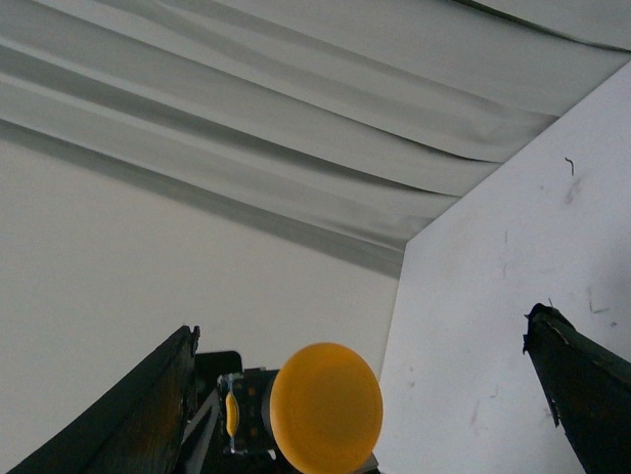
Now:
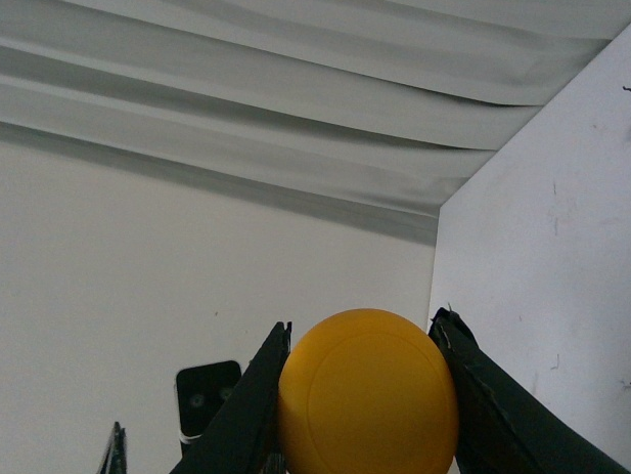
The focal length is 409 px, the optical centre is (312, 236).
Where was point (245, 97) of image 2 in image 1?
[239, 124]
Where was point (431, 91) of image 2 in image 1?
[407, 139]
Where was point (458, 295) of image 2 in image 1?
[416, 324]
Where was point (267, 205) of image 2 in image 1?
[245, 224]
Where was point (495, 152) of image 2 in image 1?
[459, 198]
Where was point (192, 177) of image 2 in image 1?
[176, 190]
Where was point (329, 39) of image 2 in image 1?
[322, 84]
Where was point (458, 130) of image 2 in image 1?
[428, 175]
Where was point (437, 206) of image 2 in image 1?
[403, 241]
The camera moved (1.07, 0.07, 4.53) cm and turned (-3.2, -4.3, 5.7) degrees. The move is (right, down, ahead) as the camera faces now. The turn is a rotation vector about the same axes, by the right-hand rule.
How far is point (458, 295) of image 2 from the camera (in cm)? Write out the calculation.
In image 1: (416, 324)
Lens distortion: small
Corrected for the turn = (416, 324) rotated by (3.2, 4.3, -5.7) degrees = (455, 290)
Parallax in y = 290 − 295 = -5 px, too small to triangulate
Depth by eye ≈ 72.1 cm
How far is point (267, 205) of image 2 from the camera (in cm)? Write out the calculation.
In image 1: (245, 224)
Lens distortion: small
Corrected for the turn = (245, 224) rotated by (3.2, 4.3, -5.7) degrees = (274, 206)
Parallax in x = 274 − 267 = 7 px, too small to triangulate
Depth by eye ≈ 89.4 cm
